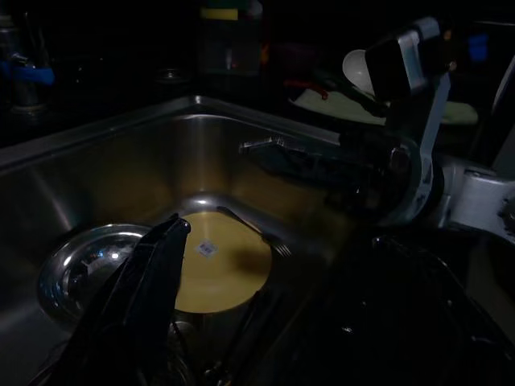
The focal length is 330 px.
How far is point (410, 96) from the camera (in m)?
0.198
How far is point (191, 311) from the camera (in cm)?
43.3
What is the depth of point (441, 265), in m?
0.086
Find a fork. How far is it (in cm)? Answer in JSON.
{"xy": [270, 239], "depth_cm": 55.9}
